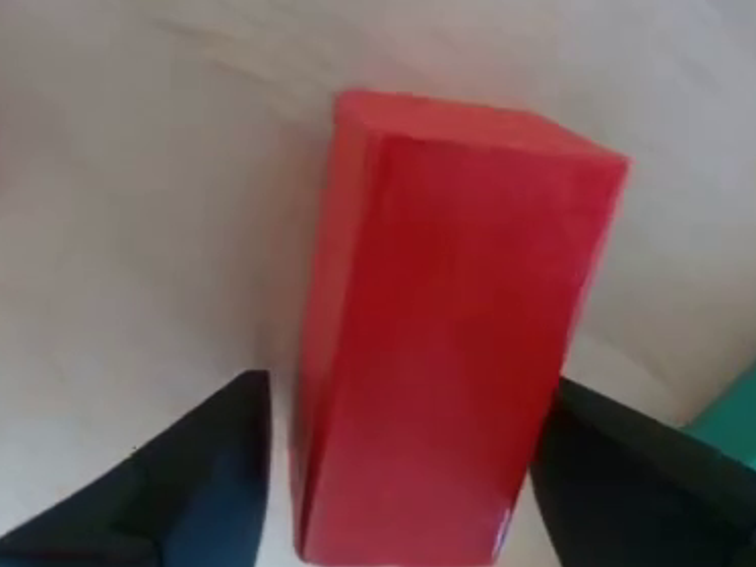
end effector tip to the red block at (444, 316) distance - 35mm
